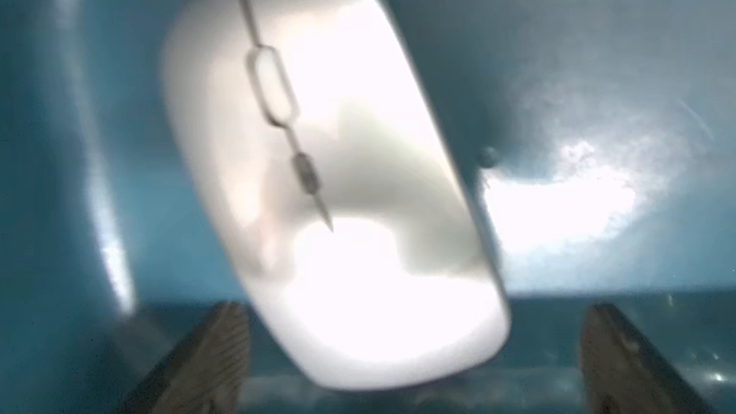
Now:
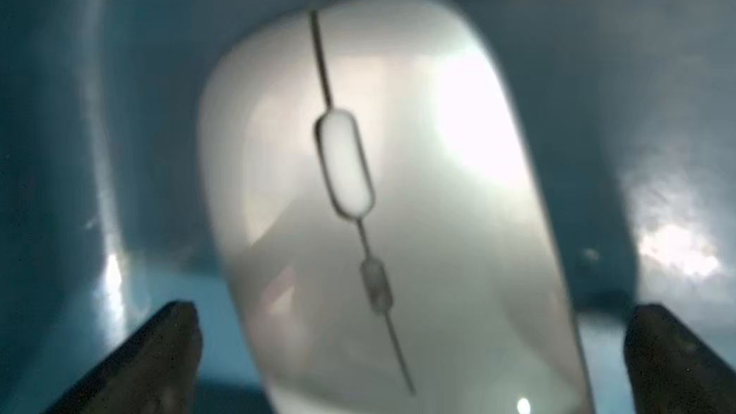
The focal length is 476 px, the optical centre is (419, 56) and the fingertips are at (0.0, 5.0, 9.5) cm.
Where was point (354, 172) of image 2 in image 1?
[280, 91]
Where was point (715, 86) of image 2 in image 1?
[569, 0]
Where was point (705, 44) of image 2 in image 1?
out of view
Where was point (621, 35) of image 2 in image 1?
out of view
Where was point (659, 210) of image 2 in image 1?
[534, 104]
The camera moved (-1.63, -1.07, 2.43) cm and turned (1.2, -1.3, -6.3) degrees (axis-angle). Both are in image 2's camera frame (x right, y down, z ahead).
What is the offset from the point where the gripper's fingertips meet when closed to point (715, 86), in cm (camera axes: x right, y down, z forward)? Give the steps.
In image 1: (569, 0)
Lens distortion: small
With the camera's turn undone = (569, 0) rotated by (-1.2, 1.3, 6.3) degrees = (585, 27)
Disparity in x = 585 - 715 = -130 px
Pixels from centre = 585 - 419 = 166 px
Depth = (focal length * move right - pixels from centre * move ahead) / disparity = (476 * (-1.63) - 166 * 2.43) / (-130) = (-775.88 - 403.38) / (-130) = -1179.26 / (-130) = 9.1 cm
Right of the camera = (x - centre x) * depth / focal length = (715 - 419) * 9.1 / 476 = 5.7 cm
Down from the camera = (y - centre y) * depth / focal length = (86 - 56) * 9.1 / 476 = 0.6 cm
Offset = (right, down, depth) - fingertips = (5.7, 0.6, 9.1) - (0.0, 5.0, 9.5) = (5.7, -4.4, -0.4) cm
Would closing now pinch that exact spot? no
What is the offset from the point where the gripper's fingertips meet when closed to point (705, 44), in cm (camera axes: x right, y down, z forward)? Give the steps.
In image 1: out of view, so can't triangulate
Estimated depth ≈ 8.5 cm
Right of the camera = (x - centre x) * depth / focal length = (705 - 419) * 8.5 / 476 = 5.1 cm
Down from the camera = (y - centre y) * depth / focal length = (44 - 56) * 8.5 / 476 = -0.2 cm
Offset = (right, down, depth) - fingertips = (5.1, -0.2, 8.5) - (0.0, 5.0, 9.5) = (5.1, -5.2, -1.0) cm
Would closing now pinch that exact spot? no
